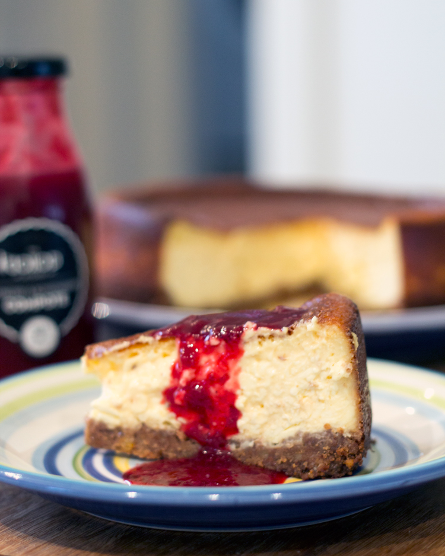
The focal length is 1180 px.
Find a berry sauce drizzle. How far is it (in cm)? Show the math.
Position in the image: (210, 399)
Endpoints: (191, 485), (228, 314)
Apparent span = sqrt((228 - 191)**2 + (485 - 314)**2) = 175 px
True span ~ 6.9 cm
Depth = focal length * true span / apparent span = 1180 * 6.9 / 175 = 46.5 cm
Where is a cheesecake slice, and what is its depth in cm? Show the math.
Position in the image: (241, 388)
Endpoints: (92, 405), (367, 386)
Apparent span = sqrt((367 - 92)**2 + (405 - 386)**2) = 276 px
True span ~ 10.8 cm
Depth = focal length * true span / apparent span = 1180 * 10.8 / 276 = 46.2 cm
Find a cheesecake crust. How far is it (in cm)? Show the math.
Position in the image: (277, 457)
Endpoints: (85, 438), (361, 459)
Apparent span = sqrt((361 - 85)**2 + (459 - 438)**2) = 277 px
True span ~ 10.7 cm
Depth = focal length * true span / apparent span = 1180 * 10.7 / 277 = 45.6 cm
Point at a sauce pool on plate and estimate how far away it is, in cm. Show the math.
Position in the image: (202, 472)
Endpoints: (124, 473), (286, 475)
Apparent span = sqrt((286 - 124)**2 + (475 - 473)**2) = 162 px
True span ~ 6.2 cm
Depth = focal length * true span / apparent span = 1180 * 6.2 / 162 = 45.2 cm
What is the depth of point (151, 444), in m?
0.475
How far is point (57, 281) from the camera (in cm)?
57.7
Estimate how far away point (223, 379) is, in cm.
46.7
